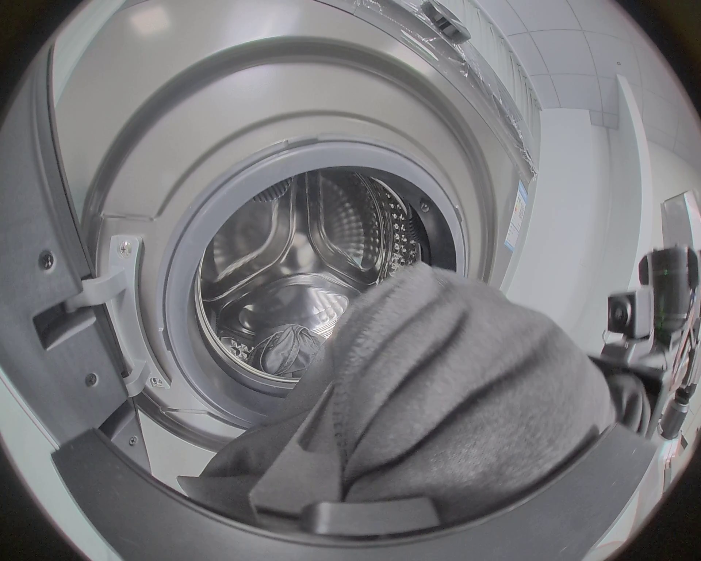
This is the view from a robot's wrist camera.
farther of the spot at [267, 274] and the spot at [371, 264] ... The spot at [371, 264].
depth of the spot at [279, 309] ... 486 mm.
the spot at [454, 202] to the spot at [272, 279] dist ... 377 mm.
